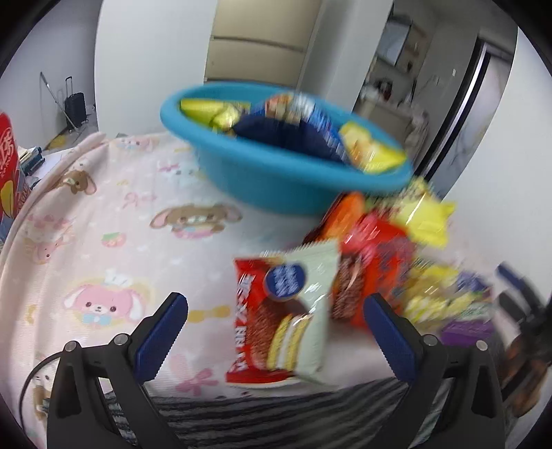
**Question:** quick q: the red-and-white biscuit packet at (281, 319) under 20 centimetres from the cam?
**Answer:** yes

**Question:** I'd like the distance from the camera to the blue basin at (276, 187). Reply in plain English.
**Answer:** The blue basin at (276, 187) sits about 19 centimetres away.

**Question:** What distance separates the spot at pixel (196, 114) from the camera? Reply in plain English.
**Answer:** 23 centimetres, roughly.

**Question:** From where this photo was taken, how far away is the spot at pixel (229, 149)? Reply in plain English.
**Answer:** It's roughly 14 centimetres from the lens.

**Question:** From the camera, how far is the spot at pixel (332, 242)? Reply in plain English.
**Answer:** Looks like 13 centimetres.

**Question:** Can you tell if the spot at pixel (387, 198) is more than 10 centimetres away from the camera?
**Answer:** yes

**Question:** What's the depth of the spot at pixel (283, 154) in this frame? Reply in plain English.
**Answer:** I'd estimate 15 centimetres.

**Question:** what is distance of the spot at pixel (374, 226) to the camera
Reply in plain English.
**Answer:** About 14 centimetres.

